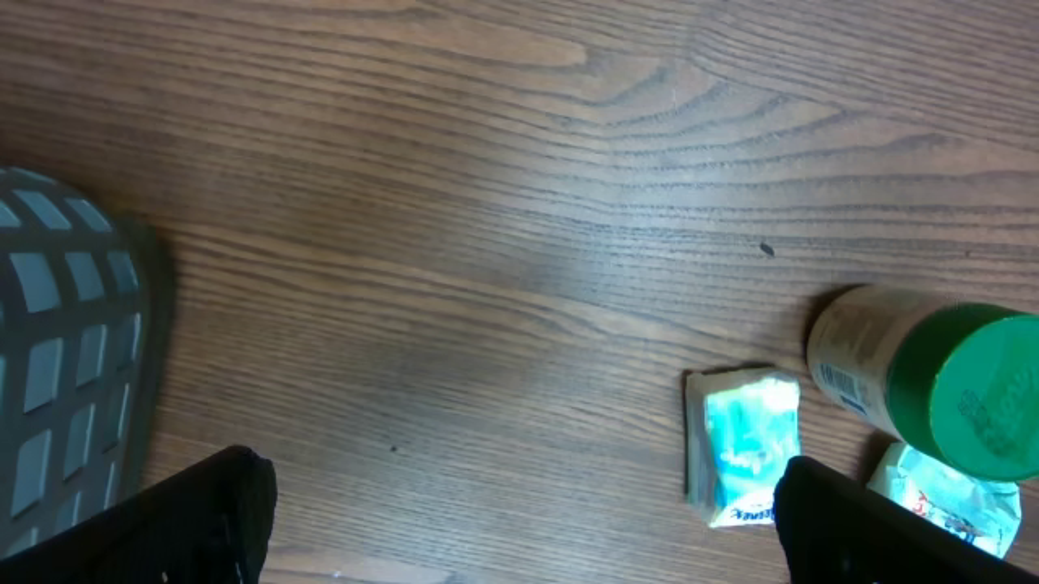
(1) How many inches is the jar from the camera along each axis? The axes are x forward, y right, z down; give signed x, y, z.
Solution: (7.9, 6.1, 0.9)
(2) What is the position of the snack packet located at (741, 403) in inches, measured from the camera along the axes x forward, y right, z down?
Solution: (9.8, 4.1, 2.0)
